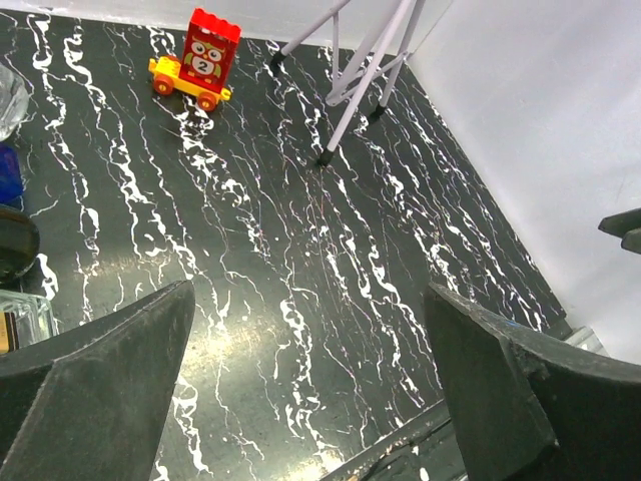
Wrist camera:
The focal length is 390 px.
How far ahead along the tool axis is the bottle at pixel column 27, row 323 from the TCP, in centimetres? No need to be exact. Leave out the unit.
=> 8
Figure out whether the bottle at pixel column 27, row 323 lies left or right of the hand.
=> left
